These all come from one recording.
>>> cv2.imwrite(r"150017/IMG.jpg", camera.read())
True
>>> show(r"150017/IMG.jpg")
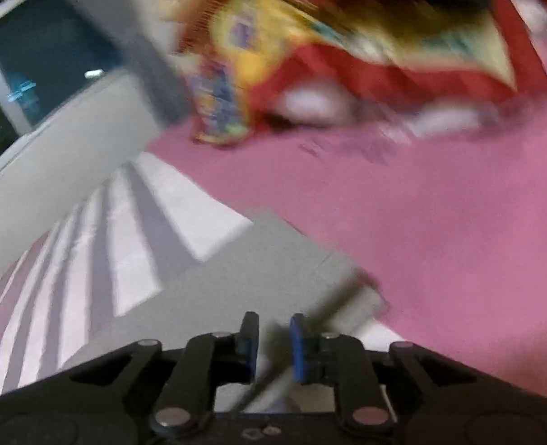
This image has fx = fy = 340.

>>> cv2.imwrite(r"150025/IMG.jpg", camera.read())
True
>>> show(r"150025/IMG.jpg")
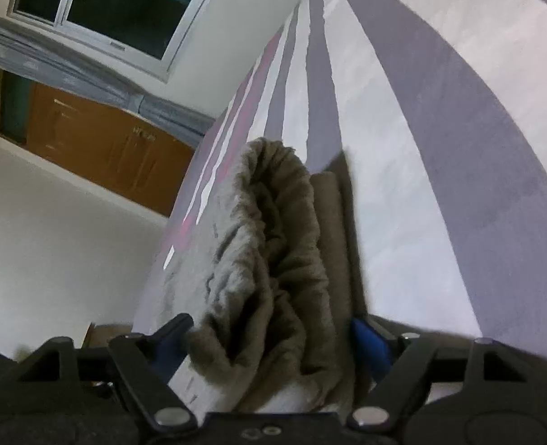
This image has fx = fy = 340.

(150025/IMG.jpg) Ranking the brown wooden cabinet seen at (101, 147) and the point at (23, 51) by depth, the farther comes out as the brown wooden cabinet seen at (101, 147).
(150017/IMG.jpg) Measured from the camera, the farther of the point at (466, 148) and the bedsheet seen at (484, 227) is the point at (466, 148).
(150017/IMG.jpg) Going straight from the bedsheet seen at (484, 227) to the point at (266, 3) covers 0.386 metres.
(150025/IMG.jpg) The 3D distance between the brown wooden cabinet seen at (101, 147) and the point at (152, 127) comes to 0.480 metres.
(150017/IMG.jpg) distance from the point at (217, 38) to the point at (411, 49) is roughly 0.352 metres
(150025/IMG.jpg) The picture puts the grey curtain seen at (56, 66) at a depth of 1.630 metres.
